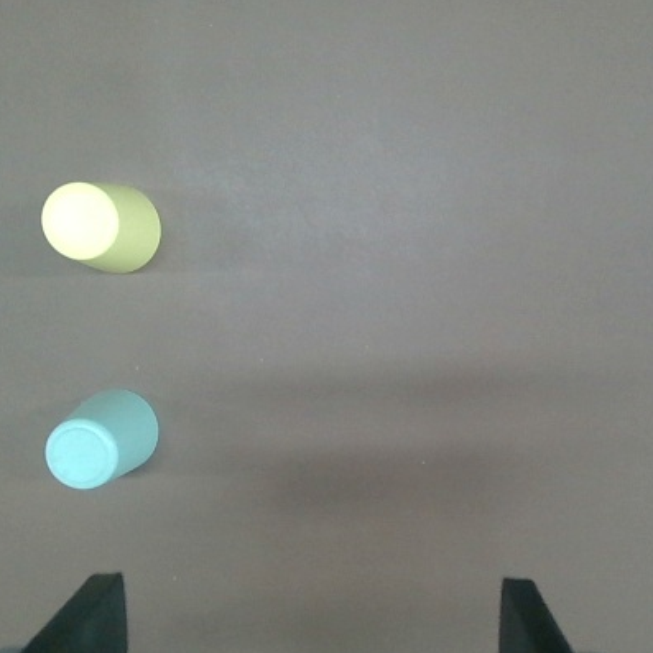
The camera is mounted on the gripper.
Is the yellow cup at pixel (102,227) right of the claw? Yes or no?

no

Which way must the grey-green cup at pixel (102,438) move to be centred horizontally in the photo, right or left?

right

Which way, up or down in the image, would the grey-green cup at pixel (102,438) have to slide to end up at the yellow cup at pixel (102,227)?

up

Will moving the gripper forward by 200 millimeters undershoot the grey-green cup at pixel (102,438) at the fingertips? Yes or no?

yes

